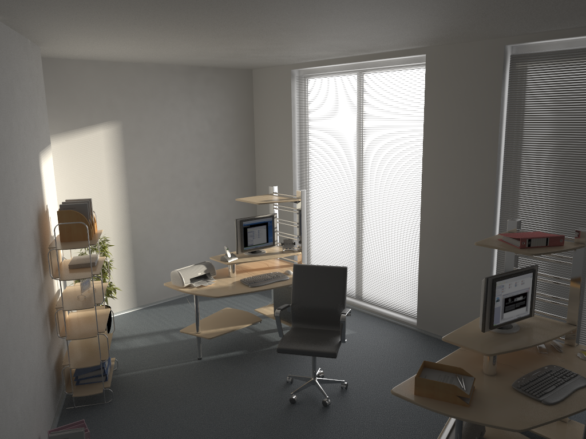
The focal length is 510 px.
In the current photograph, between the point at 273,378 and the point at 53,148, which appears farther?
the point at 53,148

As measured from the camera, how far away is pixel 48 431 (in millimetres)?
3597

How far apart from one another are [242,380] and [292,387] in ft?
1.52

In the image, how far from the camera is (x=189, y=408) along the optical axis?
418 cm

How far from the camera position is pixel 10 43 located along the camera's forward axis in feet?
11.6

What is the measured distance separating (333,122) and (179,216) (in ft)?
7.60

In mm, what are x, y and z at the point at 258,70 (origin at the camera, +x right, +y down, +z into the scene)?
(-467, -2053, 6962)

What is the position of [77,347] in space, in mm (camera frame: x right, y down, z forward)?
(-1899, 1127, 4473)

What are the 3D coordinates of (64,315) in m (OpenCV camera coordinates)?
(-1.98, 0.83, 4.41)

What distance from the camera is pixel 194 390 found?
176 inches

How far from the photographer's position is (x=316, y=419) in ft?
13.1

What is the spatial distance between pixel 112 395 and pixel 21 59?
9.13 ft

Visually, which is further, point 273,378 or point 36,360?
point 273,378

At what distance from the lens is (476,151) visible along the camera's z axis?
4788 millimetres

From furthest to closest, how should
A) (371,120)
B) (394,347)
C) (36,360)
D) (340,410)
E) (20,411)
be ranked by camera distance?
1. (371,120)
2. (394,347)
3. (340,410)
4. (36,360)
5. (20,411)

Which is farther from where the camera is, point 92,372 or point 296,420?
point 92,372

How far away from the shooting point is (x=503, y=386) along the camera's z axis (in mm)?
3055

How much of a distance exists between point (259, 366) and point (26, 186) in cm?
260

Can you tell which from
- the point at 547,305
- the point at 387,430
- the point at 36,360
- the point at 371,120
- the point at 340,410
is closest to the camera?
the point at 36,360

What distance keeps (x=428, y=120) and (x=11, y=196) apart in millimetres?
3777

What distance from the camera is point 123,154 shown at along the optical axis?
19.6 feet

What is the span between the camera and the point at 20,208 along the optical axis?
11.5 ft

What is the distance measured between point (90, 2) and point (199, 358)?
3390 millimetres
